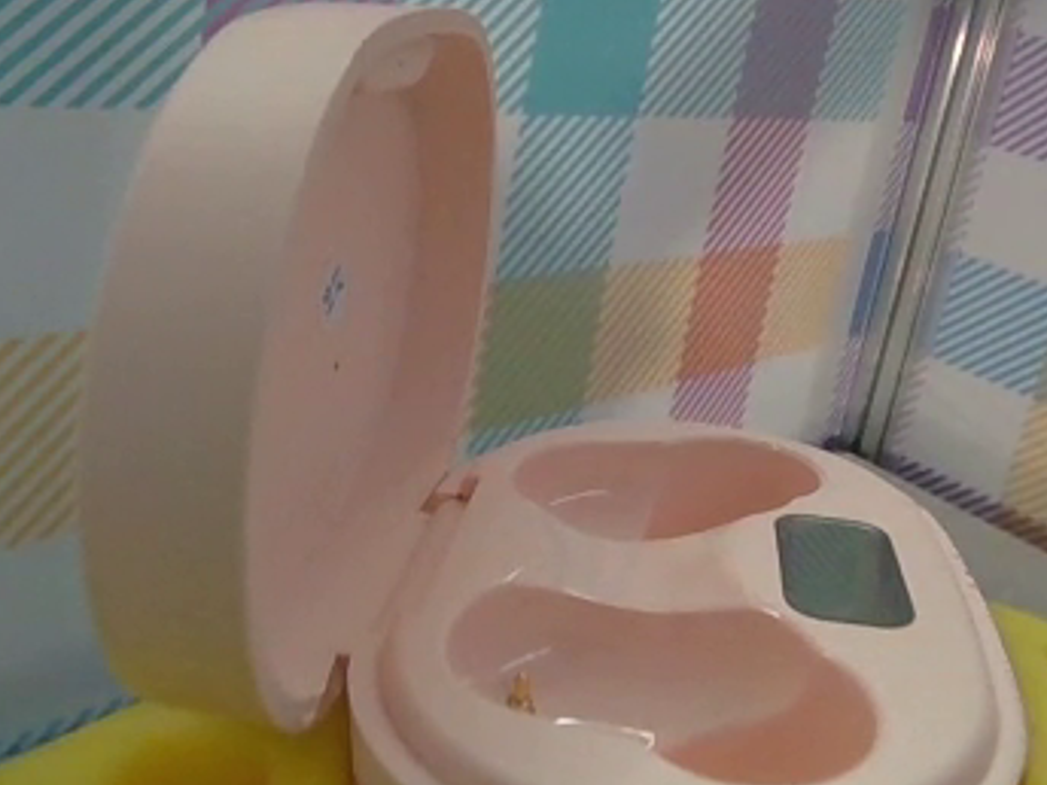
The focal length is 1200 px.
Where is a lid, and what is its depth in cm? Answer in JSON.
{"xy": [223, 339], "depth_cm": 5.6}
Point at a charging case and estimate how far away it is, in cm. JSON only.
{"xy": [677, 689], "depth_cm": 7.1}
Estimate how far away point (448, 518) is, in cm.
8.3
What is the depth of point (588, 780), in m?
0.06
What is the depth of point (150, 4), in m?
0.44
